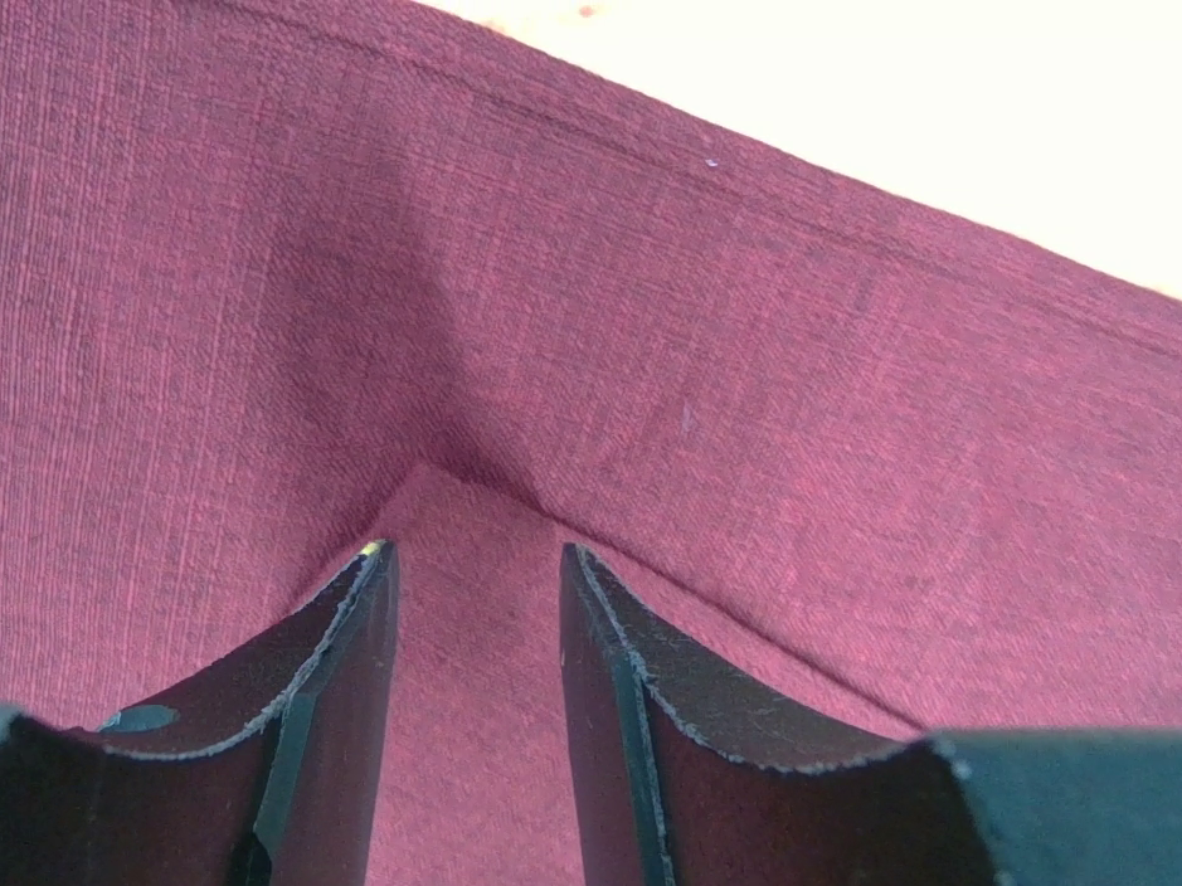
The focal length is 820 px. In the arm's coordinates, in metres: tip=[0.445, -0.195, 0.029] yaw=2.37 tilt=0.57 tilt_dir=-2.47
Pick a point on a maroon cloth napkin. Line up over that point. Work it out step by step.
Maroon cloth napkin: pixel (188, 291)
Going straight down, the gripper lands at: (473, 536)
Offset right in the picture: about -0.049 m
Offset up in the picture: about 0.049 m
Picture right, in the arm's axes = (cos(yaw), sin(yaw)) = (cos(2.37), sin(2.37)) = (-0.717, 0.697)
Picture up, in the arm's axes = (-sin(yaw), cos(yaw)) = (-0.697, -0.717)
Move = offset right * picture right + offset up * picture up = -0.049 * (-0.717, 0.697) + 0.049 * (-0.697, -0.717) = (0.001, -0.069) m
New position = tip + move = (0.445, -0.195) + (0.001, -0.069) = (0.446, -0.264) m
Length of the move = sqrt(0.001^2 + (-0.069)^2) = 0.069 m
Already lined up (within 0.02 m)? 0.069 >= 0.02, so no
